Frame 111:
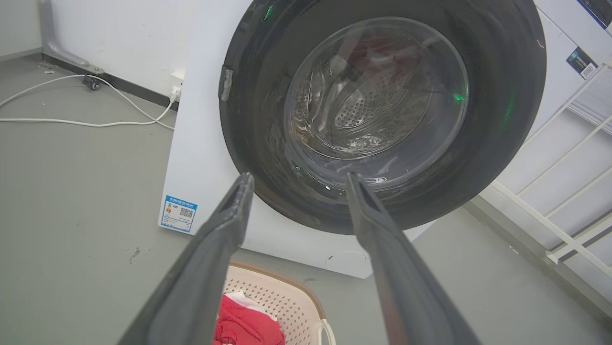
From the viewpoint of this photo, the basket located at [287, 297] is 49 centimeters away.
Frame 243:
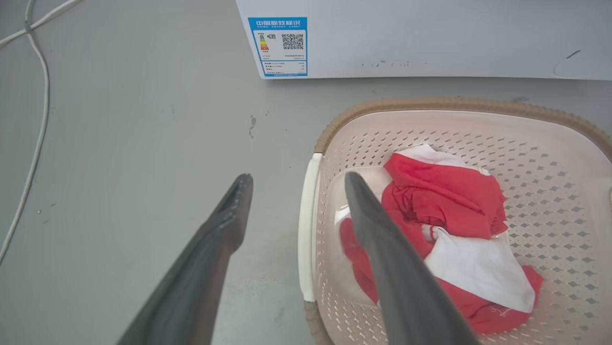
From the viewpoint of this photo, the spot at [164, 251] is 36 centimeters away.
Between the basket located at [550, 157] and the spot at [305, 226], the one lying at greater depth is the basket located at [550, 157].
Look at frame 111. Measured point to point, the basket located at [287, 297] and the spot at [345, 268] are 26 centimeters apart.
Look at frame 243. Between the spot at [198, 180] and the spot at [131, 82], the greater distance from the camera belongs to the spot at [131, 82].
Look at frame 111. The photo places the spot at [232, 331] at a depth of 43 centimeters.
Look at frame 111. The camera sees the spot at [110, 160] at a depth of 70 centimeters.
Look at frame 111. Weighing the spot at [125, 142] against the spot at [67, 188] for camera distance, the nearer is the spot at [67, 188].
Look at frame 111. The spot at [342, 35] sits 34 centimeters from the camera.
